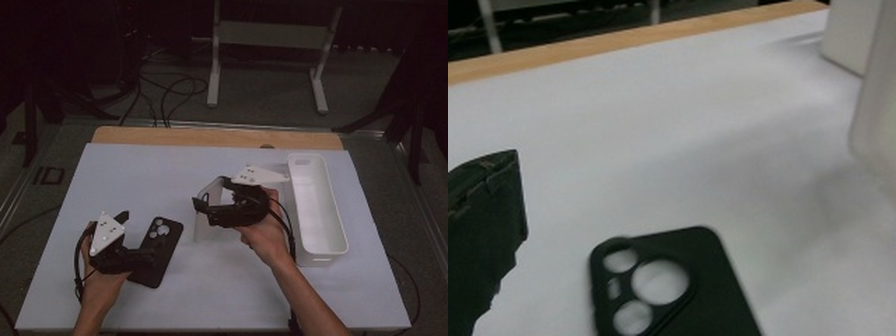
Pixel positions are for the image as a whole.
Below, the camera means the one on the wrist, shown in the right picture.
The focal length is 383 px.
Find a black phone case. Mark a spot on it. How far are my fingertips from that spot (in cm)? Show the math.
Where the fingertips would meet: pixel (709, 178), depth: about 11.4 cm
Black phone case: pixel (673, 311), depth: about 18.5 cm
Forward = object depth - fingertip depth = 18.5 - 11.4 = 7.1 cm
Right of the fingertips: about -1.1 cm
Down from the fingertips: about 7.0 cm
Distance = sqrt(forward^2 + right^2 + down^2) = sqrt(7.1^2 + (-1.1)^2 + 7.0^2) = 10.0 cm
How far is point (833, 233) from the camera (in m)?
0.244
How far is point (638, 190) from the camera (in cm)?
26.6
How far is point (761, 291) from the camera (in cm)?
20.9
